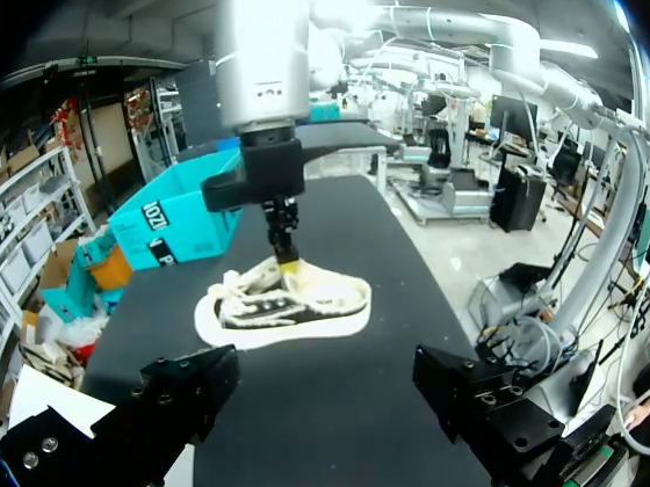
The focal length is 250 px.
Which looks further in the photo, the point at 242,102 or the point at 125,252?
the point at 125,252

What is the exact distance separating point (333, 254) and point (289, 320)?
209mm

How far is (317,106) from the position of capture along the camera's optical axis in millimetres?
2625

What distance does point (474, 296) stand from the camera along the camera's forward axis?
100.7 cm

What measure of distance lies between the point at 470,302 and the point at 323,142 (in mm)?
1240

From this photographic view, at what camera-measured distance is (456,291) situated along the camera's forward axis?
4.220ft

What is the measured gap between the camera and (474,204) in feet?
5.88

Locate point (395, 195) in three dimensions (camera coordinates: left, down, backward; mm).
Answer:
(-731, -511, -2473)

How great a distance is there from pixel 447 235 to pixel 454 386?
1.94 meters

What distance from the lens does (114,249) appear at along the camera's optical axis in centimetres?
123.1

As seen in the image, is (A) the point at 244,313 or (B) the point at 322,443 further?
(A) the point at 244,313

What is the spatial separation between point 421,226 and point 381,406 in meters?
1.85

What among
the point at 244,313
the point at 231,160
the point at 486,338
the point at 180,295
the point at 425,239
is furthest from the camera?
the point at 425,239

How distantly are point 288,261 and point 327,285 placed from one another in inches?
3.18

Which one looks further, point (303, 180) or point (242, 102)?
point (303, 180)

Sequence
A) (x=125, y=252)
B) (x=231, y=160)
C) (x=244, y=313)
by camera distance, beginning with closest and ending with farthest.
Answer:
(x=244, y=313) < (x=125, y=252) < (x=231, y=160)

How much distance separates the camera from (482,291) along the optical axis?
944 millimetres

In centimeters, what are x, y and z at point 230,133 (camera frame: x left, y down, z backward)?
(69.9, -83.2, -161.3)

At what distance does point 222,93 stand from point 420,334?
0.39 m

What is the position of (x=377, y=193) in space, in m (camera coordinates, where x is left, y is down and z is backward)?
(-0.160, -0.155, -0.729)

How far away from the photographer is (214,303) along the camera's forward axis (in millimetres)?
318

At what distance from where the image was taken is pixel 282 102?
0.20 m

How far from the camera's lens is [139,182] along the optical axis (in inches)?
109.47
